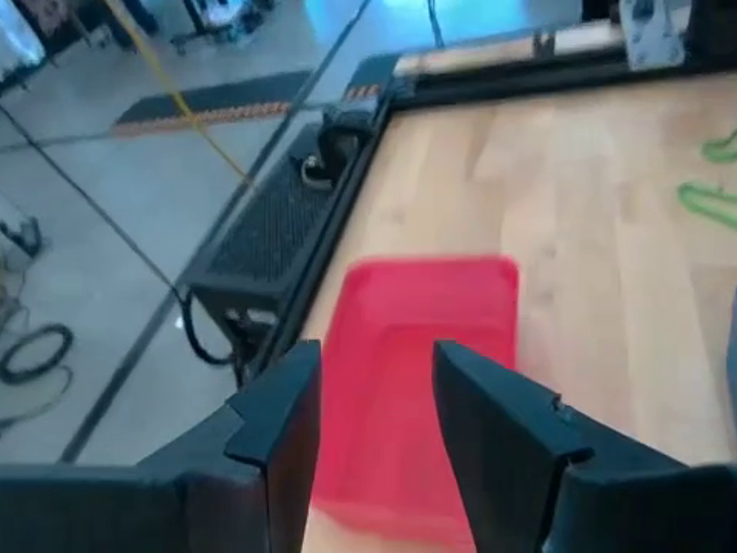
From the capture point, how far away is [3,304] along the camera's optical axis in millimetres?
2210

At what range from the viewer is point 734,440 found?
0.30 metres

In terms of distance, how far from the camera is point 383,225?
521 mm

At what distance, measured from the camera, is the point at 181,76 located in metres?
3.87

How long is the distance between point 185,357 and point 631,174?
152.1cm

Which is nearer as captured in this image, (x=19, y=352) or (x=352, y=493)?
(x=352, y=493)

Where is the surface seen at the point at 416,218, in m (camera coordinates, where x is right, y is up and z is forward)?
(0.048, 0.059, 0.513)

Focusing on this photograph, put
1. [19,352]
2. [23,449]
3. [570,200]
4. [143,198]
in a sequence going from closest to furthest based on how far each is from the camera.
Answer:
[570,200] → [23,449] → [19,352] → [143,198]

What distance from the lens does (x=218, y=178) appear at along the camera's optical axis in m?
2.51

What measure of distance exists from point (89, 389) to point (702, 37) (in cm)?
185.6

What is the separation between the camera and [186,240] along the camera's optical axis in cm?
219.1

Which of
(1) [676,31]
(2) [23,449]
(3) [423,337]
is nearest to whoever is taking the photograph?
(3) [423,337]

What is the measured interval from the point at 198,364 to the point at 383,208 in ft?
4.20

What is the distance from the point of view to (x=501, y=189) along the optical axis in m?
0.51

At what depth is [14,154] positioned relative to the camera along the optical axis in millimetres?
3618

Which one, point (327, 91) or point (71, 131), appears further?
point (71, 131)

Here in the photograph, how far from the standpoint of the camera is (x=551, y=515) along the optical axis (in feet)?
0.21

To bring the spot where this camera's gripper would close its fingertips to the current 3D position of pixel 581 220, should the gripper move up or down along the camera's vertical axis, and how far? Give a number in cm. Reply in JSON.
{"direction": "up", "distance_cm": 7.0}

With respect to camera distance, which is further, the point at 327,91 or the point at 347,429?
the point at 327,91

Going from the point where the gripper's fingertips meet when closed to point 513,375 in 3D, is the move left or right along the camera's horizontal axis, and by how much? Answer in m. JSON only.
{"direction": "right", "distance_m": 0.021}

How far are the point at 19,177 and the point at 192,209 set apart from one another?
1.84 m

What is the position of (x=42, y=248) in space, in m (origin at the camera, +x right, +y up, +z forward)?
(-1.719, 0.150, 2.503)

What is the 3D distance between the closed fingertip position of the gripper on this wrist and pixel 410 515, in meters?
0.17

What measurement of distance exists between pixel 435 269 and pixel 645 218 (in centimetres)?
20.2

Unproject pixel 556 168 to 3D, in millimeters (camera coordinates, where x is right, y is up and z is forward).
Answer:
(188, 109, 514)

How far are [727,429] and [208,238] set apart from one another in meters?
2.08

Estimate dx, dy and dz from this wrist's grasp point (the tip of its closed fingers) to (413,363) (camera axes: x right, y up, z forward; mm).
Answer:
(31, -47, 281)
